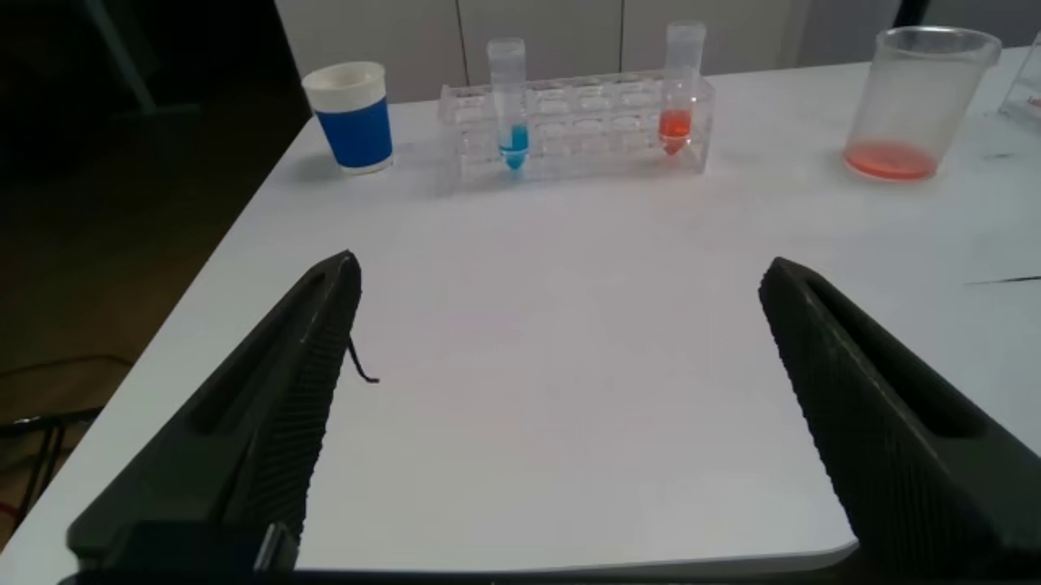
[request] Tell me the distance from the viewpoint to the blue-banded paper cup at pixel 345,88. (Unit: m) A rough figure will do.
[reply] 0.47
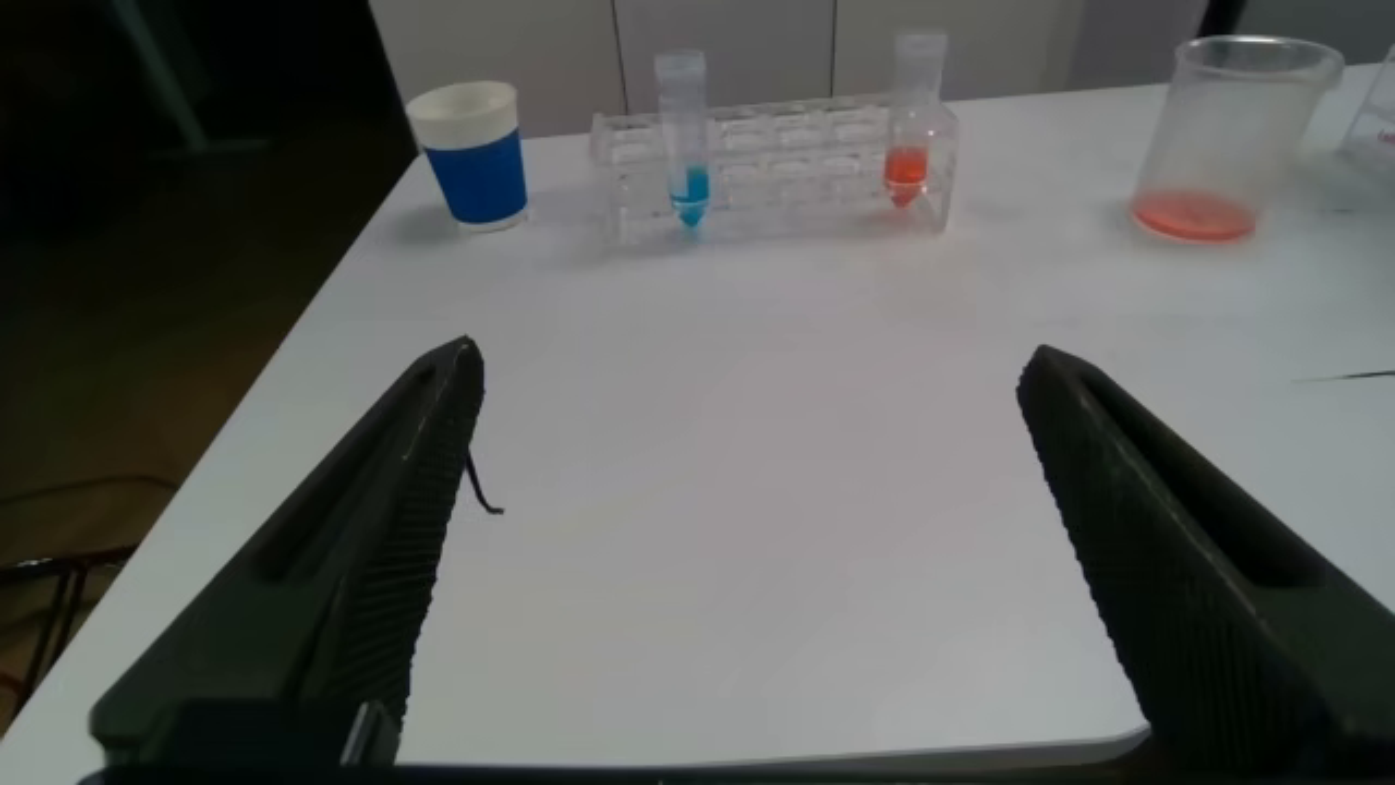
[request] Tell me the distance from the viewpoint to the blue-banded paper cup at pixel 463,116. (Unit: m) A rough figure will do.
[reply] 0.47
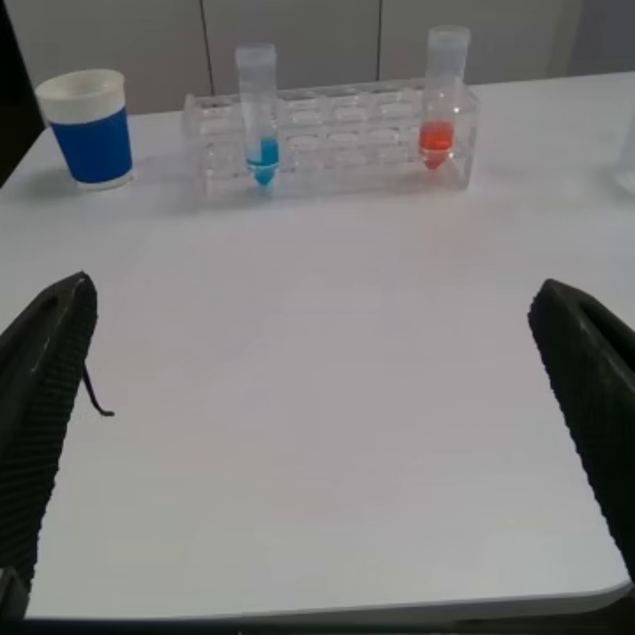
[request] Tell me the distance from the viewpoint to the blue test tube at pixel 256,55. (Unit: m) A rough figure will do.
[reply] 0.44
